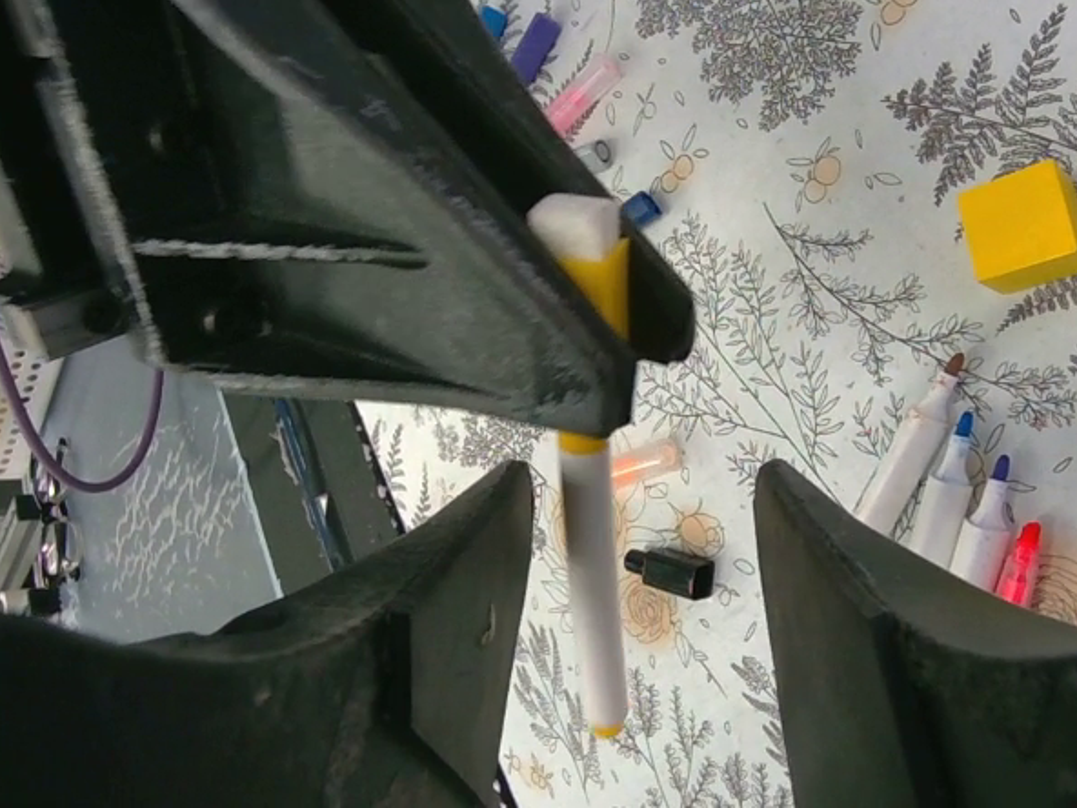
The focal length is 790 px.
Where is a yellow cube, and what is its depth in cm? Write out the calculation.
Pixel: (1021, 212)
Opposite edges: (1009, 174), (1041, 282)
Span in the image = √((1041 - 1009)² + (282 - 174)²) = 113 px
Actual span ≈ 2.9 cm
Depth = focal length · actual span / span in the image = 790 · 2.9 / 113 = 20.3 cm
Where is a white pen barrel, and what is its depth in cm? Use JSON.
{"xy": [588, 470], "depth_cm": 12.7}
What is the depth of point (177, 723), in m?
0.04
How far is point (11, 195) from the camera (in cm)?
12.0
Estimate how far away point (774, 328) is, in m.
0.27
